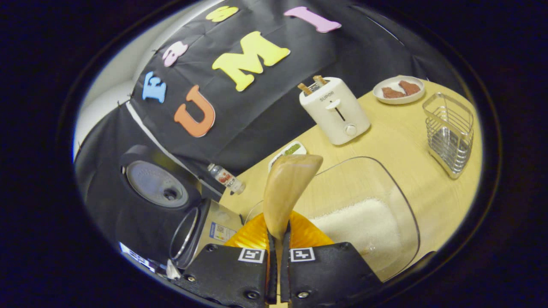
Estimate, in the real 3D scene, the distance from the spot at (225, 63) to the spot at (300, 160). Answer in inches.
30.1
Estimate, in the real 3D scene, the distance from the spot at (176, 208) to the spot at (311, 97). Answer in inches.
20.5
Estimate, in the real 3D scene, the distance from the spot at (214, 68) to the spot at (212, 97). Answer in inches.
7.8
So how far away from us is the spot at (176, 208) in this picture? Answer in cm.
32.5
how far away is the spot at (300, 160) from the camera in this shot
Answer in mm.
84
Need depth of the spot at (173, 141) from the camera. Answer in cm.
69.9
